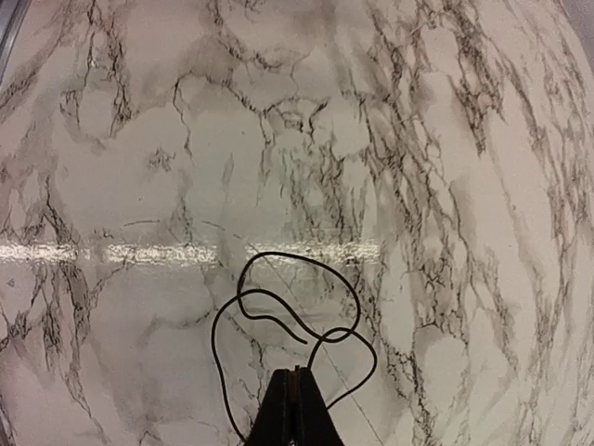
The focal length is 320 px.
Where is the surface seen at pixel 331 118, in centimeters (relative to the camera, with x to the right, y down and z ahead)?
(2.8, -6.7, 20.3)

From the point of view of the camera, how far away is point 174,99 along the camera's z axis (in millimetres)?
185

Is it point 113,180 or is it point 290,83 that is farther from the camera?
point 290,83

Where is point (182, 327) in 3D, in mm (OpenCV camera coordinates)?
(-63, 63, 174)

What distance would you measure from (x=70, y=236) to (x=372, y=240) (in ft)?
0.628

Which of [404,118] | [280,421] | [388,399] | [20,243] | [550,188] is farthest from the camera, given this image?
[550,188]

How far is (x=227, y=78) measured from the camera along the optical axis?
19.3 centimetres

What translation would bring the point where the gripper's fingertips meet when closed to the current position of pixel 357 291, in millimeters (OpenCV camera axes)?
(42, -8, 102)

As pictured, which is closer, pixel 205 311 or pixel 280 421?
pixel 280 421

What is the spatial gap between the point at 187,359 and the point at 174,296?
3.9cm

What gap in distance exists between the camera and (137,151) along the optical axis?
17.8 centimetres

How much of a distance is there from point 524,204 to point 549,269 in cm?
7.2

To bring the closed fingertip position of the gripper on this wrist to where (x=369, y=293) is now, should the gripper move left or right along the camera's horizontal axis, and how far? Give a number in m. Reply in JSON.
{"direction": "right", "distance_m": 0.050}

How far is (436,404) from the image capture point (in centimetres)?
19.9

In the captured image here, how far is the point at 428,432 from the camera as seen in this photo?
196 millimetres

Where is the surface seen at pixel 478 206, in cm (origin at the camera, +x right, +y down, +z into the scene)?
(14.7, -1.1, 22.0)

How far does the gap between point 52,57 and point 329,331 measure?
0.909 feet

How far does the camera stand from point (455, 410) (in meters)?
0.202

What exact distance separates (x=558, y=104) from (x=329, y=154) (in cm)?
30.5

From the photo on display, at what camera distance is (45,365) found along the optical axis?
0.502 ft

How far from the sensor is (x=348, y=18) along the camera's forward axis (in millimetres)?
215

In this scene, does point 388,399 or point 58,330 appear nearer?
point 58,330

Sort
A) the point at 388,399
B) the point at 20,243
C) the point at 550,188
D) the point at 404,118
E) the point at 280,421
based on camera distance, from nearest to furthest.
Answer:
the point at 280,421 < the point at 20,243 < the point at 388,399 < the point at 404,118 < the point at 550,188

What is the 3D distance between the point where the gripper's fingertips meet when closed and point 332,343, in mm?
102

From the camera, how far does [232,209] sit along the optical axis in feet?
0.610

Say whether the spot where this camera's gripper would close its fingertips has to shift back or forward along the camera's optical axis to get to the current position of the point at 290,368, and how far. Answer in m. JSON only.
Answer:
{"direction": "forward", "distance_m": 0.090}

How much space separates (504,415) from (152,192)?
344 mm
